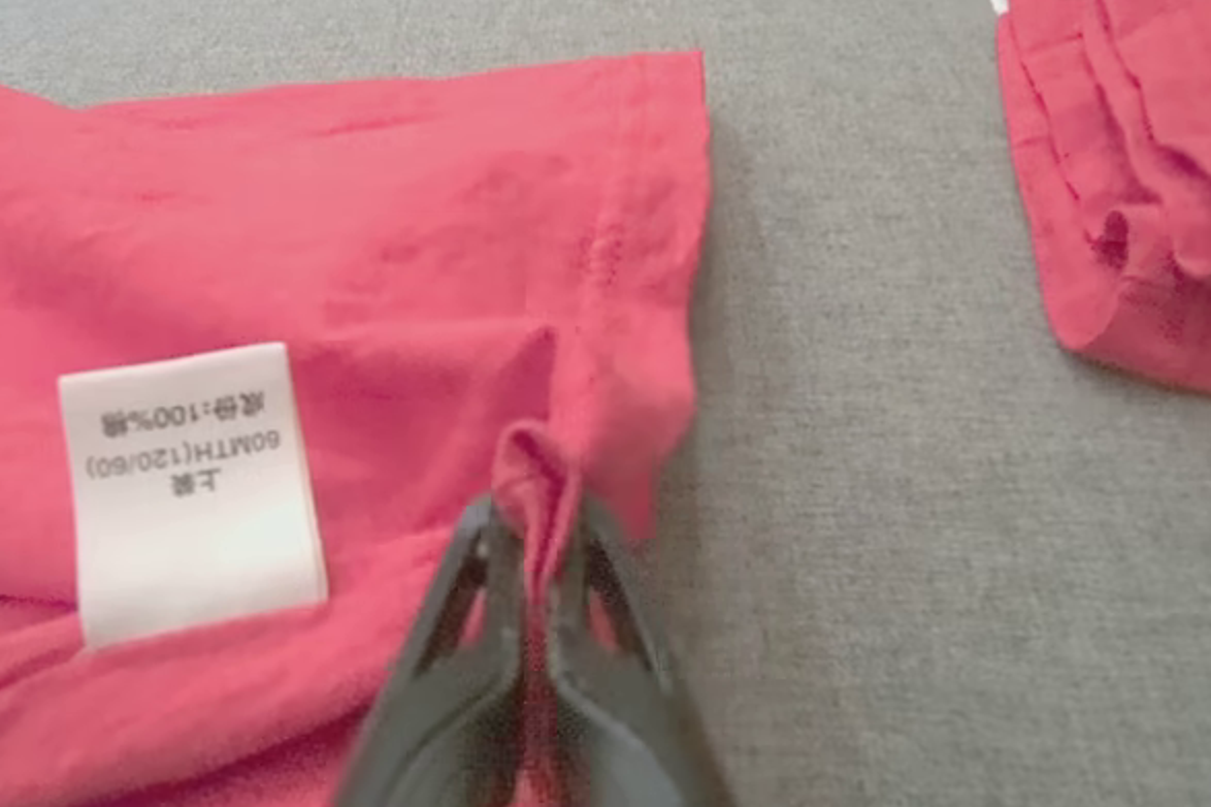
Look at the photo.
Prompt: Let's figure out how wide the label seen at column 194, row 494 is. Give it in millimeters. Just the number.
Response: 26

Prompt: How far is the label seen at column 194, row 494 from me, looking through this camera (millimeters)? Just the number.
Response: 115

